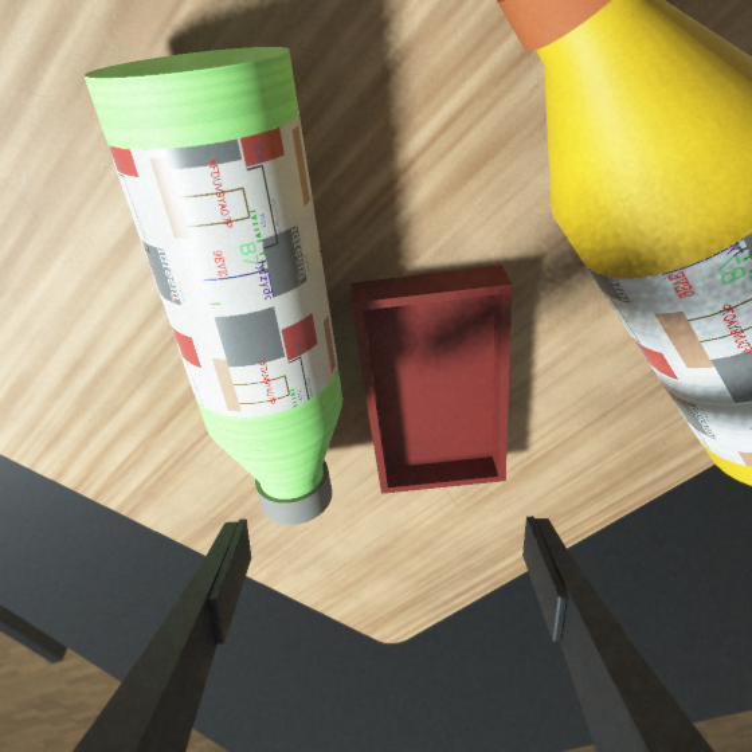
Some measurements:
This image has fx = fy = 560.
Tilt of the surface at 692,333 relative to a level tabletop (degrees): 37
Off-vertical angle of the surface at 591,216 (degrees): 31
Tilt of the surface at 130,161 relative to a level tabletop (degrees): 36
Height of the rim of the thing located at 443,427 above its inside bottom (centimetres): 1.3
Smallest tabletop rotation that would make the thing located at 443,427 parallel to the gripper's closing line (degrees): 85
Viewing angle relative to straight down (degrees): 35
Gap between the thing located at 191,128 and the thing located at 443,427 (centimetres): 0.8
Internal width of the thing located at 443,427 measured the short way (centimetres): 4.9
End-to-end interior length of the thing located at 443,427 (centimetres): 9.0
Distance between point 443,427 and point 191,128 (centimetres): 15.9
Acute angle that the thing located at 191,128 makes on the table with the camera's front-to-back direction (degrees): 2
